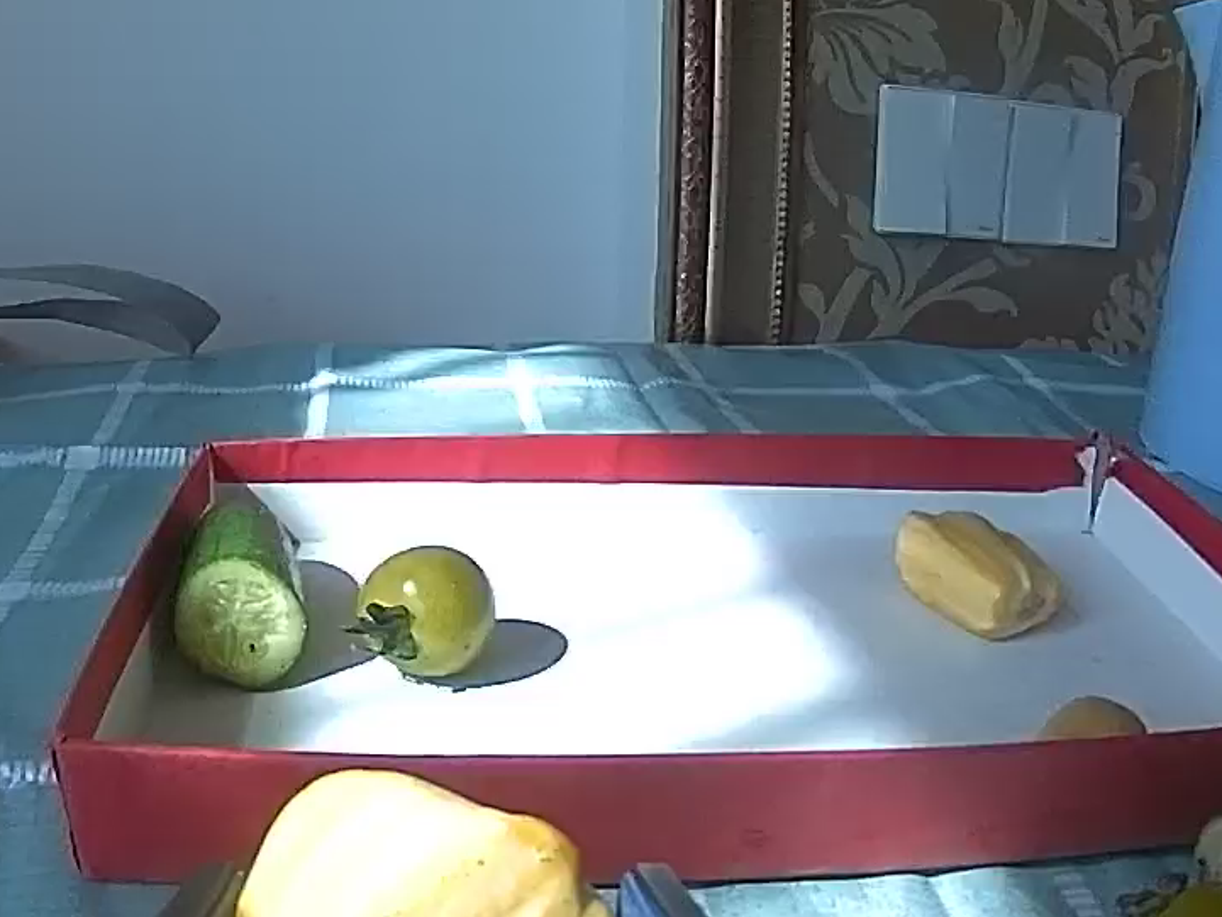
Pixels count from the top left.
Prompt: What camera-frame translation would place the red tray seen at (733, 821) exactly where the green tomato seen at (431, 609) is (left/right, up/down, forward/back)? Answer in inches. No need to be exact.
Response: left 2; up 2; forward 3

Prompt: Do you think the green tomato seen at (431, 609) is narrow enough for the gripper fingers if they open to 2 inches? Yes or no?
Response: Yes

